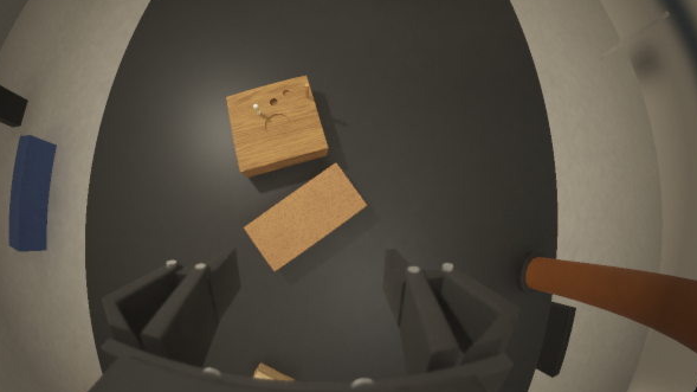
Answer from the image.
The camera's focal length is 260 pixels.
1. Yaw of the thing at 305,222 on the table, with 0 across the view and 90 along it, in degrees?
36 deg
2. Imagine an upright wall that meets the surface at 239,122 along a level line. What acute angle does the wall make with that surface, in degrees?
90 deg
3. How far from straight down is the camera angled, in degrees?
10 deg
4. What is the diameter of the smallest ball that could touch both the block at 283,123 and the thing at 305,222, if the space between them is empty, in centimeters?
2 cm
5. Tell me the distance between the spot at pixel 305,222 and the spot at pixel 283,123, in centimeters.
15 cm
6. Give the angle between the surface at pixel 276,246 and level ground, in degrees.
0 deg
